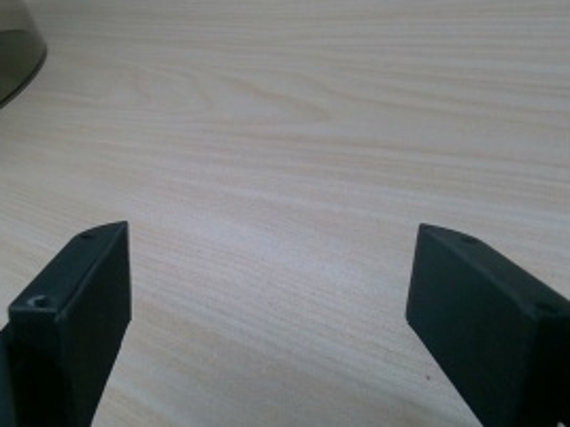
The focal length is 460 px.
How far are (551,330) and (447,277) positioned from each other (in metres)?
0.023

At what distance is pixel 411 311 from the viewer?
10.9 centimetres

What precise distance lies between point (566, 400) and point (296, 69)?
187mm

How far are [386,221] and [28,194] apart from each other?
156 mm

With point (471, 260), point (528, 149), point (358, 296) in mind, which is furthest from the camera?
point (528, 149)

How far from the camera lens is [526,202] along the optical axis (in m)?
0.157

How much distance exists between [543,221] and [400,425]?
0.255 feet

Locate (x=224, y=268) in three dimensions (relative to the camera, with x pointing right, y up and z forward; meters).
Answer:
(-0.021, -0.019, 0.157)

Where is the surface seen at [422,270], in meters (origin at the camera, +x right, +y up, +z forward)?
(0.028, -0.012, 0.099)

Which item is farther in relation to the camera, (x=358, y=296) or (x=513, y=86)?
(x=513, y=86)

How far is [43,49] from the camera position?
0.935ft

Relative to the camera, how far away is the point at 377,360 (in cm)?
13.0

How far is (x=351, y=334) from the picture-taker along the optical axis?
0.135 metres

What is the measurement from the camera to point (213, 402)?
12.7cm

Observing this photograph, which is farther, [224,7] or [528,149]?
[224,7]

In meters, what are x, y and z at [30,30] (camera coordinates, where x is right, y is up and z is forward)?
(-0.159, 0.115, 0.271)

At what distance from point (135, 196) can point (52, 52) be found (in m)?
0.173

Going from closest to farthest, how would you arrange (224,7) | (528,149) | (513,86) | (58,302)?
1. (58,302)
2. (528,149)
3. (513,86)
4. (224,7)

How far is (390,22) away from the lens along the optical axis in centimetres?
24.0

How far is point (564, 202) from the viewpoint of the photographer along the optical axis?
6.09 inches

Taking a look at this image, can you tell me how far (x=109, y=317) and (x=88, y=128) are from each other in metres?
0.172

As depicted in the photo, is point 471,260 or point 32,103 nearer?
point 471,260

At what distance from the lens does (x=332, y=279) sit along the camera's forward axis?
5.84 inches
